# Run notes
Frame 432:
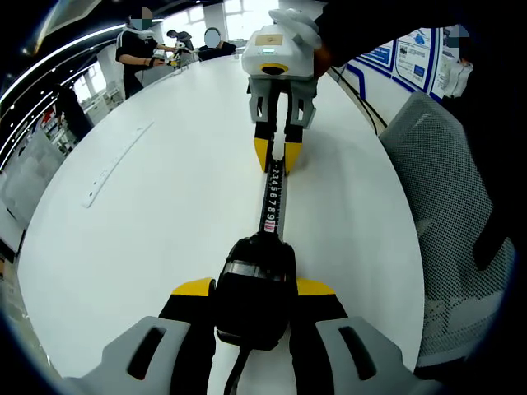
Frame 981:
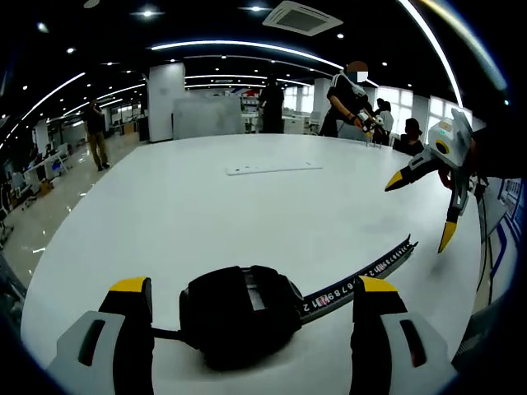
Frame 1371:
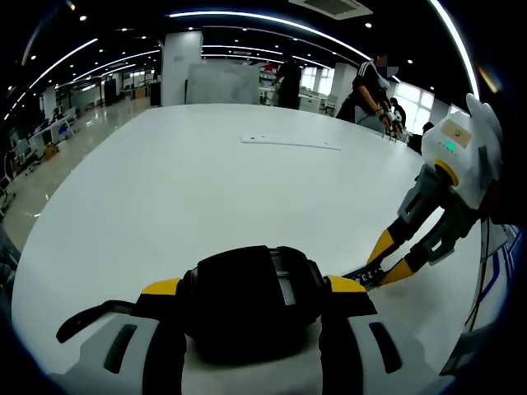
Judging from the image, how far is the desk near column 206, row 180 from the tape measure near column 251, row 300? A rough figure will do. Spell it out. Two hundred twenty-one millimetres.
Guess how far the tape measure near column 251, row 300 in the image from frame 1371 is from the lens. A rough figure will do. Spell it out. Sixty-eight millimetres.
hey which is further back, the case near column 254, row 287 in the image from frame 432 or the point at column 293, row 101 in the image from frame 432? The point at column 293, row 101 in the image from frame 432.
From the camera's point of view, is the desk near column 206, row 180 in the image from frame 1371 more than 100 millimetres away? Yep.
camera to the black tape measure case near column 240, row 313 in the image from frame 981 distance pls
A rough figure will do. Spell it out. Seventy-four millimetres.
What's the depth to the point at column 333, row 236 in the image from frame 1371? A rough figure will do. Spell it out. Two hundred five millimetres.
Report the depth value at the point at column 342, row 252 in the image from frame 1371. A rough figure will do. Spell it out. One hundred eighty-six millimetres.
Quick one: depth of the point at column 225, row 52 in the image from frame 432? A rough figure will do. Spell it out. One thousand three hundred sixty-three millimetres.
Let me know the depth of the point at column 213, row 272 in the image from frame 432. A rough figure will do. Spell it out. One hundred sixty-six millimetres.
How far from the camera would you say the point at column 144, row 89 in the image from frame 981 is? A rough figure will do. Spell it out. Three thousand four hundred forty-seven millimetres.
